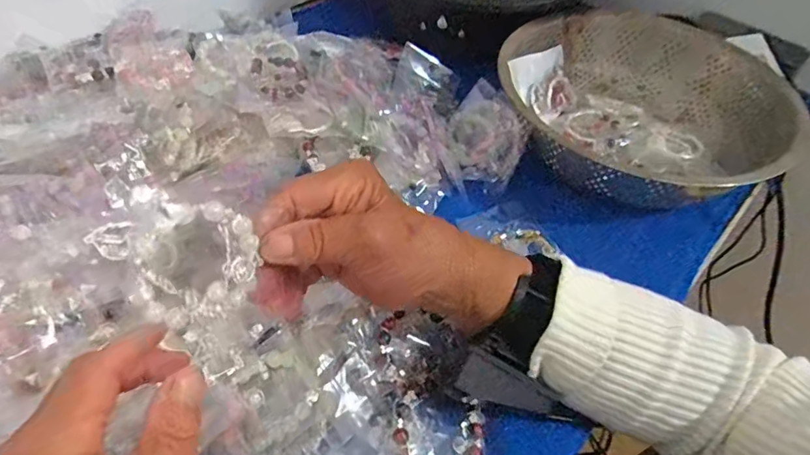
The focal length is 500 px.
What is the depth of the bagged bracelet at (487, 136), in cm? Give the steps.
Opposite edges: (509, 102), (457, 177)
Actual size: about 8.7 cm
Size in the image = sqrt((509 - 457)^2 + (177 - 102)^2) = 91 px
Distance from the camera = focal length * actual size / size in the image = 500 * 8.7 / 91 = 47.8 cm
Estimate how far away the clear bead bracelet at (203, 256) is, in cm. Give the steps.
Opposite edges: (133, 257), (257, 257)
Actual size: about 5.8 cm
Size in the image = 257 - 133 = 124 px
Distance from the camera = focal length * actual size / size in the image = 500 * 5.8 / 124 = 23.4 cm
